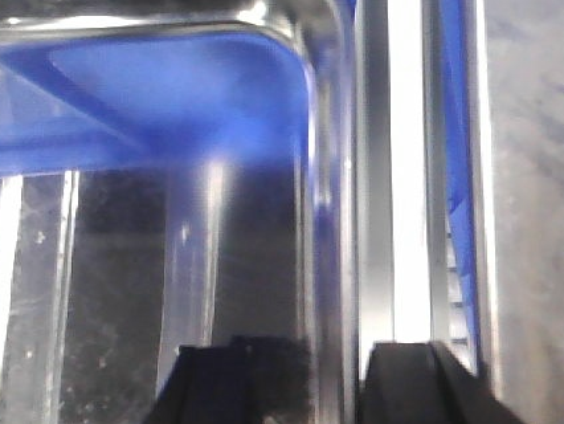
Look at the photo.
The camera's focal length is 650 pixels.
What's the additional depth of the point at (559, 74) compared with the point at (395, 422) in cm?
About 2.6 cm
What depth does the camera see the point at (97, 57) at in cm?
About 14.2 cm
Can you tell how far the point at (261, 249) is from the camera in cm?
About 14.8 cm
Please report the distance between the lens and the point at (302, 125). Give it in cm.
About 14.4 cm
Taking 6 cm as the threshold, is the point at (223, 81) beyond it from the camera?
Yes
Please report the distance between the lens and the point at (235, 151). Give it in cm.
About 15.4 cm
